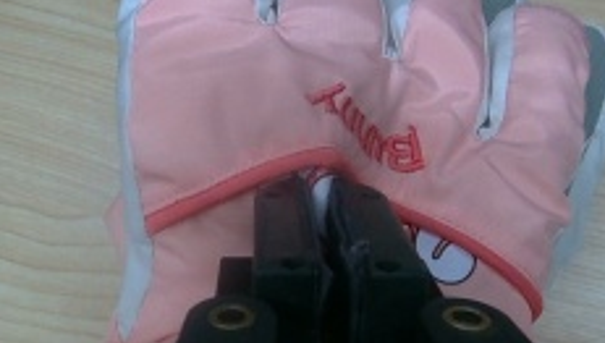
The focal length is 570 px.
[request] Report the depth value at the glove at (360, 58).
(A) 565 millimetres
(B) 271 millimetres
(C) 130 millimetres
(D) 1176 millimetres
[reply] C
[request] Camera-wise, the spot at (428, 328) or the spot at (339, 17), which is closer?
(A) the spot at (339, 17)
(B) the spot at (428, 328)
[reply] B
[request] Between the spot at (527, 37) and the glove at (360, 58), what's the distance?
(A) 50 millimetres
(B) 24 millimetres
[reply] A
